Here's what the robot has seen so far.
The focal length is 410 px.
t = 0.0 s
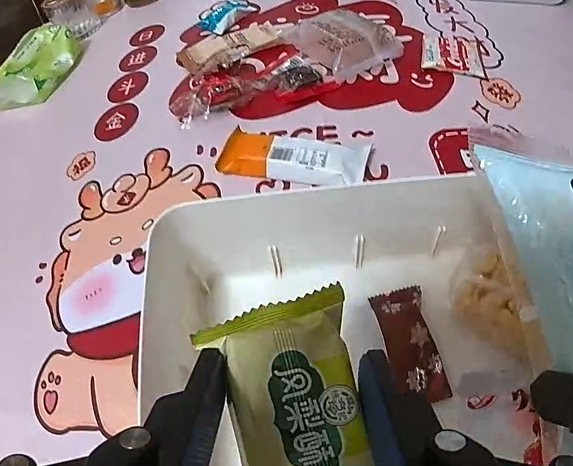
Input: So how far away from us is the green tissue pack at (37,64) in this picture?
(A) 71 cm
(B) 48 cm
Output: (B) 48 cm
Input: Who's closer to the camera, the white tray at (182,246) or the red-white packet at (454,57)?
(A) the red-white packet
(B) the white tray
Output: (B) the white tray
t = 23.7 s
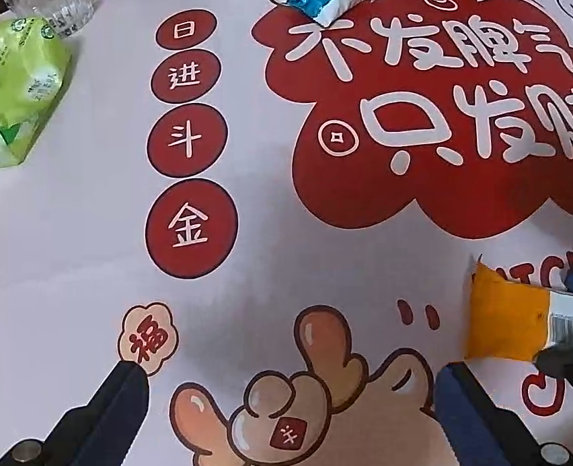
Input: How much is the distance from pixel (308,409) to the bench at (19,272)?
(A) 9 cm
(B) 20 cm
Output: (B) 20 cm
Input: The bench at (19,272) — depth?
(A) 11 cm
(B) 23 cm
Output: (B) 23 cm
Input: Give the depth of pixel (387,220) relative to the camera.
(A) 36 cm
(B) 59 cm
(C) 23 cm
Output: (C) 23 cm
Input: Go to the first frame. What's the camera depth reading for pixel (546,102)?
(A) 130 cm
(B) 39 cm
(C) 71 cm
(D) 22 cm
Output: (B) 39 cm
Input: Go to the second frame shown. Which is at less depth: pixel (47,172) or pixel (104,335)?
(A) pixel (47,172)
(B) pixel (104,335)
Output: (B) pixel (104,335)
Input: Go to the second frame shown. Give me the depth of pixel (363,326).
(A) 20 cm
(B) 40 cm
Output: (A) 20 cm
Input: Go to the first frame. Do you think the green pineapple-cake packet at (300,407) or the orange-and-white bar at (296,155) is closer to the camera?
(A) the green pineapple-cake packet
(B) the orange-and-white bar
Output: (A) the green pineapple-cake packet
